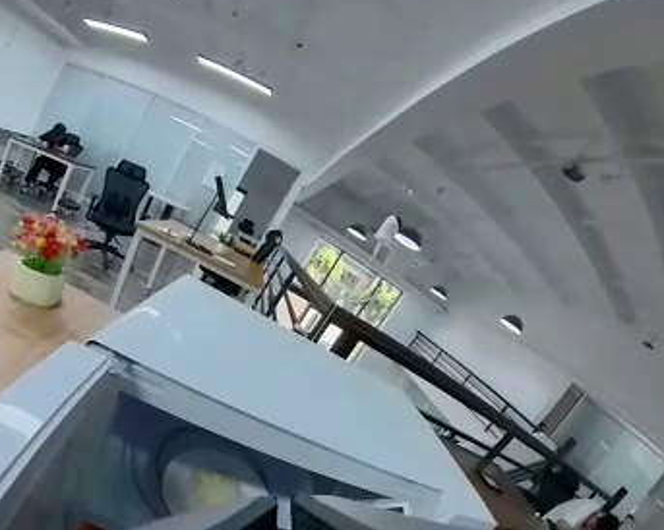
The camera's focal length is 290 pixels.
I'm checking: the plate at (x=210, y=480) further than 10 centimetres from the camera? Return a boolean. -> true
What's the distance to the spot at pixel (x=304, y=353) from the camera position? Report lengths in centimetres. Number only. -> 38.5
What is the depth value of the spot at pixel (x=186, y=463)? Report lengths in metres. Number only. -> 0.293
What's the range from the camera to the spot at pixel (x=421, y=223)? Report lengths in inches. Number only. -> 233.8
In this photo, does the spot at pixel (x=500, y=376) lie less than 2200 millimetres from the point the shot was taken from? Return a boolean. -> false
